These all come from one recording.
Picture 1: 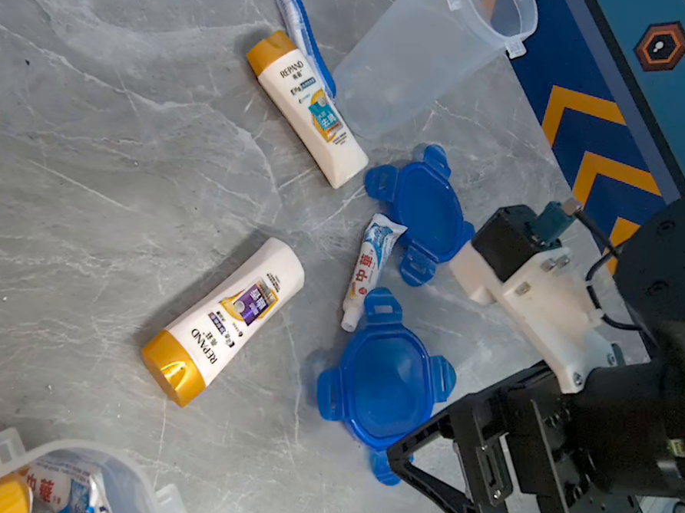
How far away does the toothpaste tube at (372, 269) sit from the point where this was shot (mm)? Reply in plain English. The toothpaste tube at (372, 269) is at a depth of 406 millimetres.
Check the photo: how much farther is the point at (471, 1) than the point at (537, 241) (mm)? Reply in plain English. Behind the point at (537, 241), at a greater camera distance, sits the point at (471, 1), by 60 millimetres.
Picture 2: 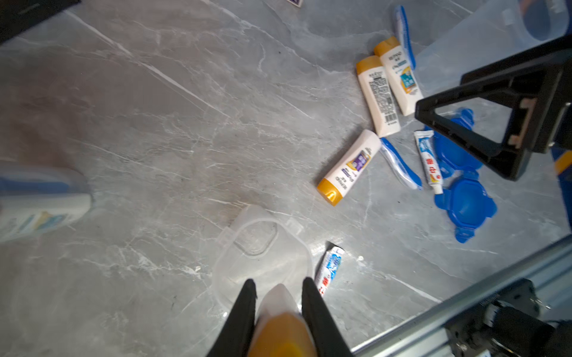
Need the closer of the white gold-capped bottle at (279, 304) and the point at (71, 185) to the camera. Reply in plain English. Between the white gold-capped bottle at (279, 304) and the point at (71, 185), the lens is nearest to the white gold-capped bottle at (279, 304).
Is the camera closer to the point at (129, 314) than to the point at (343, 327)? Yes.
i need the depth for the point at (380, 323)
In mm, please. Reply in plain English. The depth of the point at (380, 323) is 328 millimetres.
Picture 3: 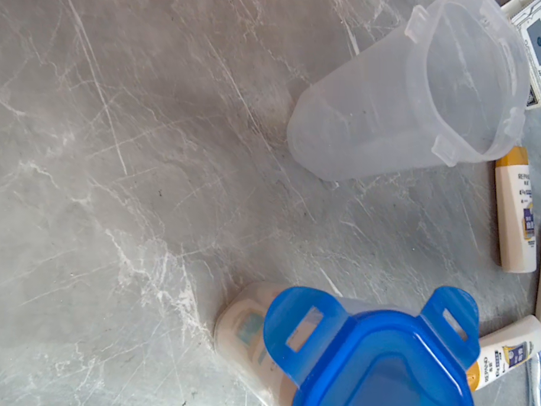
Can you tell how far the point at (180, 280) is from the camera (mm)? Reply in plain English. Looking through the camera, the point at (180, 280) is about 269 millimetres away.
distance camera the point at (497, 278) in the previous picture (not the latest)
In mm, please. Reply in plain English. The depth of the point at (497, 278) in the previous picture (not the latest) is 375 millimetres.
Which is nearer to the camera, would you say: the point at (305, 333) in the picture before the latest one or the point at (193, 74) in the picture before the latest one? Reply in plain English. In the depth comparison of the point at (305, 333) in the picture before the latest one and the point at (193, 74) in the picture before the latest one, the closer one is the point at (305, 333) in the picture before the latest one.
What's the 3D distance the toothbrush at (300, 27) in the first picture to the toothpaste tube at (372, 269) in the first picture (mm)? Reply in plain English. The toothbrush at (300, 27) in the first picture and the toothpaste tube at (372, 269) in the first picture are 196 millimetres apart.
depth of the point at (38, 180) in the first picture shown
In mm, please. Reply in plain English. The camera's distance to the point at (38, 180) in the first picture shown comes out to 287 millimetres.
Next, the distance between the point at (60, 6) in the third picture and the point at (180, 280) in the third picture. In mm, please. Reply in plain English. Going straight from the point at (60, 6) in the third picture to the point at (180, 280) in the third picture covers 178 millimetres.
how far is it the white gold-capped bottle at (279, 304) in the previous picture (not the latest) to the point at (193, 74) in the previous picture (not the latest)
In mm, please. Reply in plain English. A straight line from the white gold-capped bottle at (279, 304) in the previous picture (not the latest) to the point at (193, 74) in the previous picture (not the latest) would be 301 millimetres long.
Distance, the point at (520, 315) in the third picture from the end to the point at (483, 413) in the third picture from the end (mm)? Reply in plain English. Going straight from the point at (520, 315) in the third picture from the end to the point at (483, 413) in the third picture from the end covers 54 millimetres.
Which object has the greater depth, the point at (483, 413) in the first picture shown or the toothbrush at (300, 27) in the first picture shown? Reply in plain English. Comparing the point at (483, 413) in the first picture shown with the toothbrush at (300, 27) in the first picture shown, the object at greater depth is the toothbrush at (300, 27) in the first picture shown.
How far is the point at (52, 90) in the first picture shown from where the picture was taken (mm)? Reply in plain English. The depth of the point at (52, 90) in the first picture shown is 307 millimetres.
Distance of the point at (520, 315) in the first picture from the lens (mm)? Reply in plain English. The range from the camera to the point at (520, 315) in the first picture is 281 millimetres.
